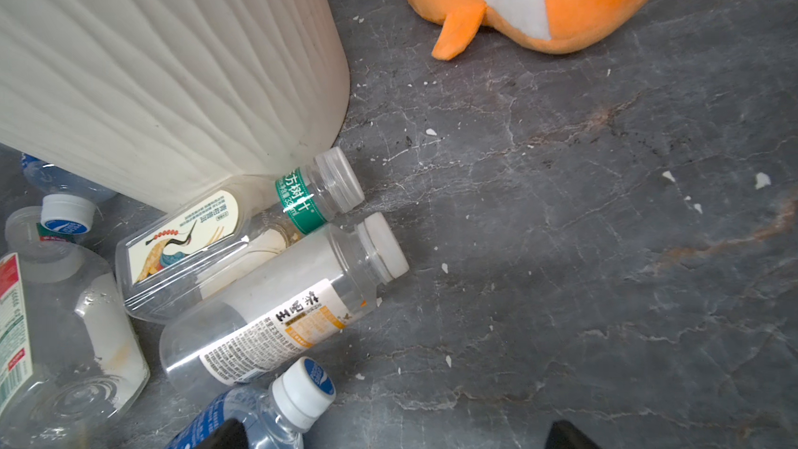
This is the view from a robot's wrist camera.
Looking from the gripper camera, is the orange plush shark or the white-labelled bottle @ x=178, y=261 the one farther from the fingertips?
orange plush shark
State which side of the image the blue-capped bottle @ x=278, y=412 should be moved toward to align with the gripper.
right
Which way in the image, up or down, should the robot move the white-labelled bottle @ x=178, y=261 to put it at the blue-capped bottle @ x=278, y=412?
down
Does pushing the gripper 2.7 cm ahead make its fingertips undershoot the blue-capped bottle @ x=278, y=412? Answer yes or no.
yes
